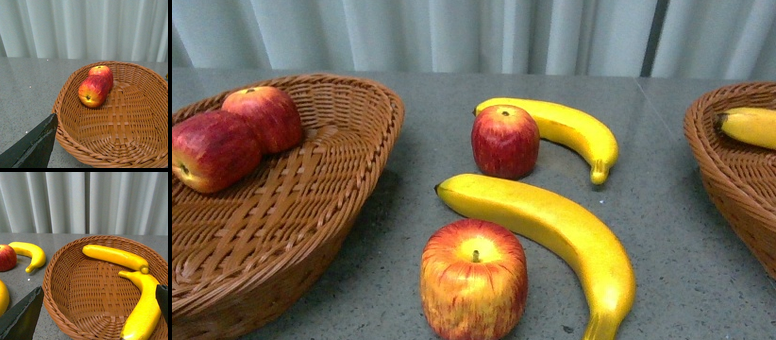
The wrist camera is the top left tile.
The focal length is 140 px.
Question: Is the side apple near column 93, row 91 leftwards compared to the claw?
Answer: yes

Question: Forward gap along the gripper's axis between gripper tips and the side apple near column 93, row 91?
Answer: 6.8 in from the fingertips.

